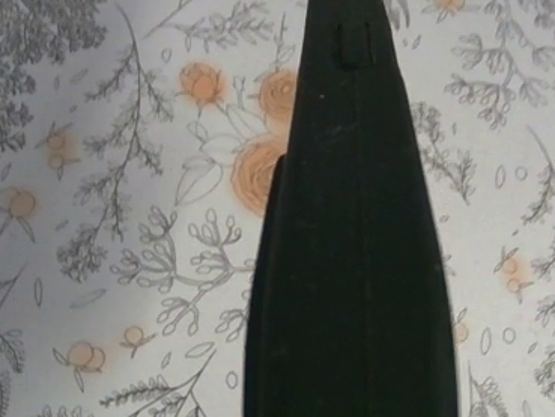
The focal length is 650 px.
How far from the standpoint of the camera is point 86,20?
12.06 inches

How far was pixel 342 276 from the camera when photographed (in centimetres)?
6.1

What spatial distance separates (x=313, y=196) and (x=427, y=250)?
0.013 metres

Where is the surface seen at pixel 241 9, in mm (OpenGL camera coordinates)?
(-17, 95, -317)

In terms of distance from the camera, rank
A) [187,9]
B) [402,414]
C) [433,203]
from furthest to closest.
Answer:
[187,9] > [433,203] > [402,414]

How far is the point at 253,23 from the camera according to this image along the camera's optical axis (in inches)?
12.41

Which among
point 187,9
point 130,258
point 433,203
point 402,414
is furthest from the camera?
point 187,9

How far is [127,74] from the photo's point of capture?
29.9 cm

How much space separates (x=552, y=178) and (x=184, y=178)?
0.173 meters

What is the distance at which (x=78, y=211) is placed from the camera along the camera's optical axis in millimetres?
274

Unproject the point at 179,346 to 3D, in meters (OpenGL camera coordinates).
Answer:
(-0.038, -0.054, -0.258)

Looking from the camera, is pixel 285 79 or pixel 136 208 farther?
pixel 285 79

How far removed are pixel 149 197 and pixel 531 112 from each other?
188 millimetres

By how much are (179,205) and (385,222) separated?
22.1cm

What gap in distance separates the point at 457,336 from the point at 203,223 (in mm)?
118

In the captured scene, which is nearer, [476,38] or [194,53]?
[194,53]

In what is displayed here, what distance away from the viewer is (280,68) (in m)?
0.308

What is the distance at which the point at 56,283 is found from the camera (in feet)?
0.861

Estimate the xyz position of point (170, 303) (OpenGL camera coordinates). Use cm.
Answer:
(-4.2, -3.8, -26.4)

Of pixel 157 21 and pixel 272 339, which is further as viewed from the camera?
pixel 157 21

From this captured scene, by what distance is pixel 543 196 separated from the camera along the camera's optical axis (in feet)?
0.980

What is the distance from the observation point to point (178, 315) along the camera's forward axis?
26.3 cm
